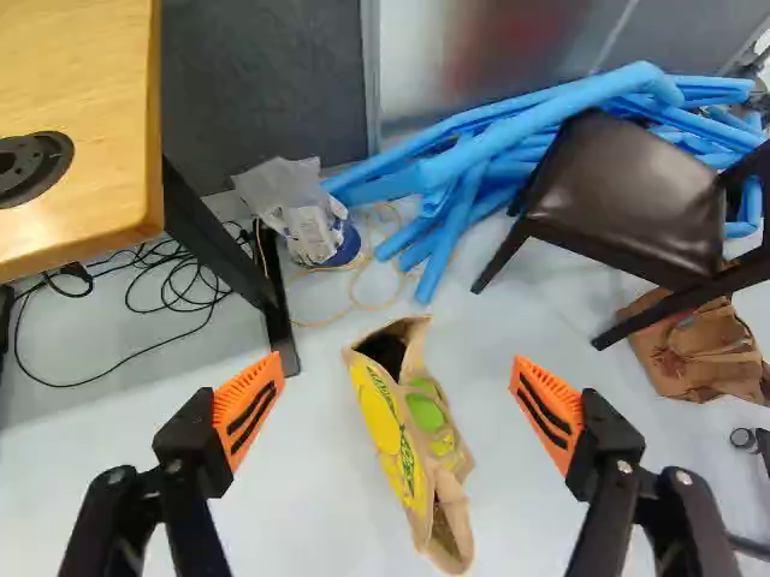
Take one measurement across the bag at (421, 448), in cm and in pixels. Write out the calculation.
Actual size ≈ 22.2 cm
Opposite edges: (379, 462), (461, 436)
Size in pixels = sqrt((461 - 379)^2 + (462 - 436)^2) = 86 px
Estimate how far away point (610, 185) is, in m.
0.63
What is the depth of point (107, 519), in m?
0.09
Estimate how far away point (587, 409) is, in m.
0.13
